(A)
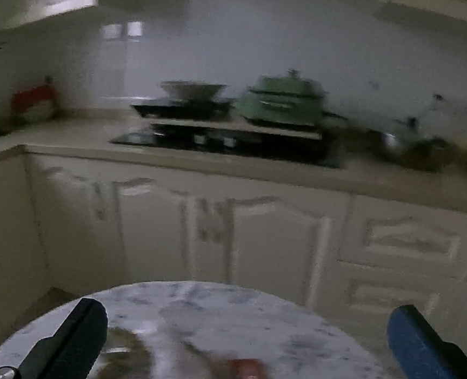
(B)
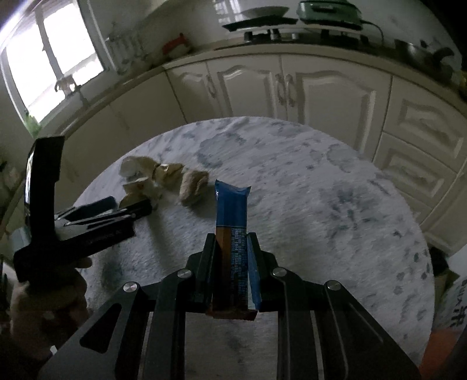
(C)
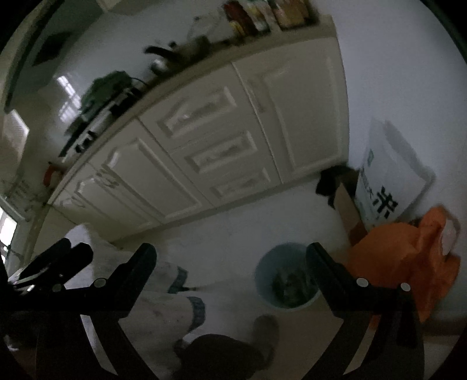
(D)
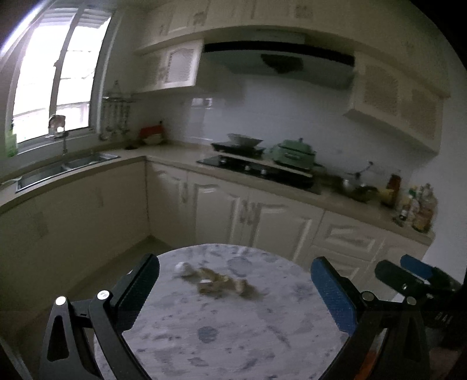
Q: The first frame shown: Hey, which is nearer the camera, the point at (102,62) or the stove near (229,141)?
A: the stove near (229,141)
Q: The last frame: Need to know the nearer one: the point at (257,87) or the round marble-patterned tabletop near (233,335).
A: the round marble-patterned tabletop near (233,335)
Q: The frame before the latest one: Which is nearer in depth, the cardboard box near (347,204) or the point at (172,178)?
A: the cardboard box near (347,204)
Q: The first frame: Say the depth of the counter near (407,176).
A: roughly 101 centimeters
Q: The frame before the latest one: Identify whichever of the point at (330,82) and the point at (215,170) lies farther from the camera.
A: the point at (215,170)
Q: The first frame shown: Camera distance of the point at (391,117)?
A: roughly 139 centimeters
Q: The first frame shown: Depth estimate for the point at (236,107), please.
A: roughly 123 centimeters
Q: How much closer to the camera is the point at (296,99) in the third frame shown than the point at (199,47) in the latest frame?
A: 52 centimeters
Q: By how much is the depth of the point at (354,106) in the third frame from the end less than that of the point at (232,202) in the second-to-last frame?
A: 63 centimeters
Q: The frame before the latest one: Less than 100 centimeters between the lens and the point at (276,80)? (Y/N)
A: Y
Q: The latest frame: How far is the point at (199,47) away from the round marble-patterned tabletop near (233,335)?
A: roughly 178 centimeters
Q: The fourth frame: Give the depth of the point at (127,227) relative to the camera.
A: roughly 127 centimeters
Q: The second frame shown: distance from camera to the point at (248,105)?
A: roughly 80 centimeters
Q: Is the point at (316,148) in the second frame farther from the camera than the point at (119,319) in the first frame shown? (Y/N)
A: N
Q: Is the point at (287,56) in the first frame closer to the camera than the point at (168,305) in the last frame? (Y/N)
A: N
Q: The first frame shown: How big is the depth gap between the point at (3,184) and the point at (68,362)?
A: roughly 104 centimeters
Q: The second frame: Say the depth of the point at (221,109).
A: roughly 94 centimeters
